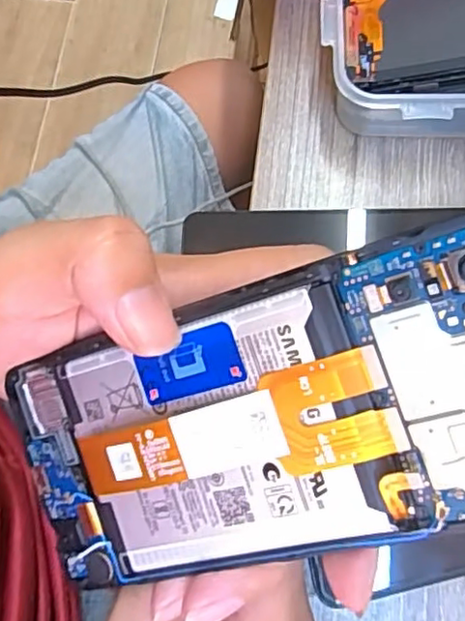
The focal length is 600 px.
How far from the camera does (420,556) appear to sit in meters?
0.271

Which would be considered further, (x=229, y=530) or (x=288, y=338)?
(x=229, y=530)

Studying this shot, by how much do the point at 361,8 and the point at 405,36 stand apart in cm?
3.2

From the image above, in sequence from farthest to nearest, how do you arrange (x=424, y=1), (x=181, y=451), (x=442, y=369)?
(x=424, y=1) → (x=181, y=451) → (x=442, y=369)

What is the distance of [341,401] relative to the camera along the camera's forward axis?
0.161 metres

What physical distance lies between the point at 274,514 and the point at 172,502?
32 millimetres

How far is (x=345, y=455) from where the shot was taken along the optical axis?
6.47 inches

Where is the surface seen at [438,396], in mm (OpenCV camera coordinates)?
(52, 20, 150)

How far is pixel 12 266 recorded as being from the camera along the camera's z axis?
182 millimetres

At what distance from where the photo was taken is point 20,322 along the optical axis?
0.624 feet

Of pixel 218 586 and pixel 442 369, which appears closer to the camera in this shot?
pixel 442 369

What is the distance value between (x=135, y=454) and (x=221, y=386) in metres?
0.034

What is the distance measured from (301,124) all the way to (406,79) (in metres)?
0.071

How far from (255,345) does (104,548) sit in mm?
86

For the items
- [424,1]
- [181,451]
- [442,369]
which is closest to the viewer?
[442,369]

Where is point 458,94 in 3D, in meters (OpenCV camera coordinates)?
(0.106, -0.101, 0.260)

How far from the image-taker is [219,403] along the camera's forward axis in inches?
6.90

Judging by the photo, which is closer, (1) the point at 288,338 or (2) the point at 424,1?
(1) the point at 288,338

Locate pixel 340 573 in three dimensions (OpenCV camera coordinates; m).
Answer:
(0.030, 0.068, 0.174)

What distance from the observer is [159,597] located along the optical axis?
0.200m

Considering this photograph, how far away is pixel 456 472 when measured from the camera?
0.503 feet

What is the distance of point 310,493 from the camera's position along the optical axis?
0.171 meters
